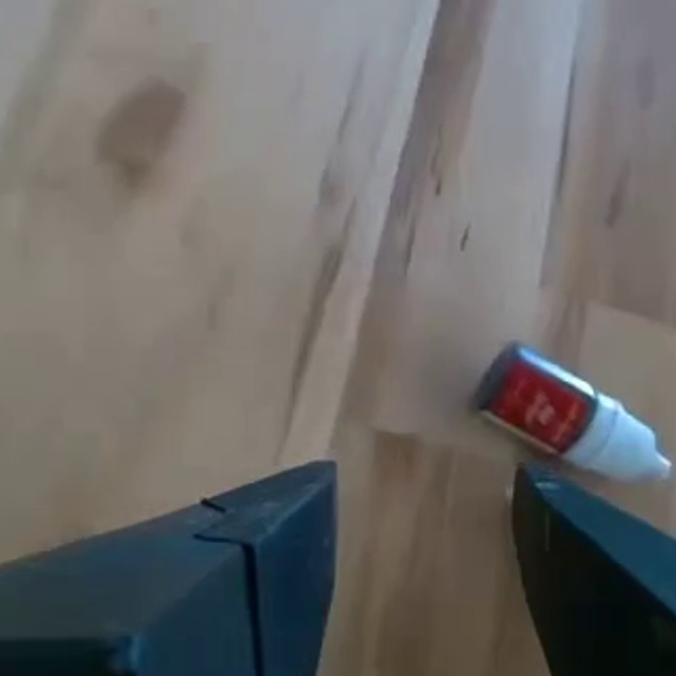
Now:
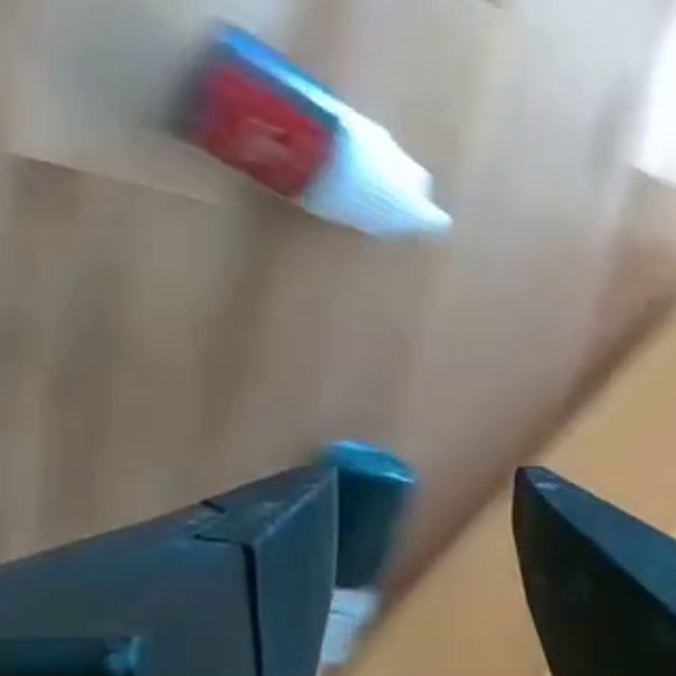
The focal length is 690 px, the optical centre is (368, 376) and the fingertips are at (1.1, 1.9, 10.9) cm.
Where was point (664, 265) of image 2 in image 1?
out of view
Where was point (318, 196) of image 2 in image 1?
[579, 450]
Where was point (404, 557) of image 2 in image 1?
out of view
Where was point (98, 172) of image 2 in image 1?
[430, 441]
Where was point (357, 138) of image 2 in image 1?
[603, 407]
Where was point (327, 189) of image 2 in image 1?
[585, 445]
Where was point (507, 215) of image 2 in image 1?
out of view
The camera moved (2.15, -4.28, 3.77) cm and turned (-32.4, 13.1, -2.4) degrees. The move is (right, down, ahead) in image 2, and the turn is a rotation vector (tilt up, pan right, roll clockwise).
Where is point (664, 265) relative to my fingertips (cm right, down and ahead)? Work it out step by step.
Match in image 1: out of view, so can't triangulate
Estimated depth ≈ 16.2 cm
Right of the camera = (x - centre x) * depth / focal length = (664 - 368) * 16.2 / 690 = 6.9 cm
Down from the camera = (y - centre y) * depth / focal length = (265 - 376) * 16.2 / 690 = -2.6 cm
From the fingertips = (right, down, depth) - fingertips = (6.9, -2.6, 16.2) - (1.1, 1.9, 10.9) = (5.8, -4.5, 5.3) cm
Is that point where the fingertips would close? no
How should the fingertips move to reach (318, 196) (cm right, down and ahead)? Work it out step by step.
Match in image 1: (579, 450)
Lens distortion: small
With the camera's turn undone = (579, 450) rotated by (32.4, -13.1, 2.4) degrees = (429, 46)
Parallax in y = 46 - 196 = -150 px
Pixels from centre = 46 - 376 = -330 px
Depth = (focal length * move down - pixels from centre * move ahead) / parallax = (690 * (-4.28) - (-330) * 3.77) / (-150) = (-2953.2 - (-1244.1)) / (-150) = -1709.1 / (-150) = 11.4 cm
Right of the camera = (x - centre x) * depth / focal length = (318 - 368) * 11.4 / 690 = -0.8 cm
Down from the camera = (y - centre y) * depth / focal length = (196 - 376) * 11.4 / 690 = -3.0 cm
From the fingertips = (right, down, depth) - fingertips = (-0.8, -3.0, 11.4) - (1.1, 1.9, 10.9) = (-1.9, -4.9, 0.5) cm
Is that point where the fingertips would close? no
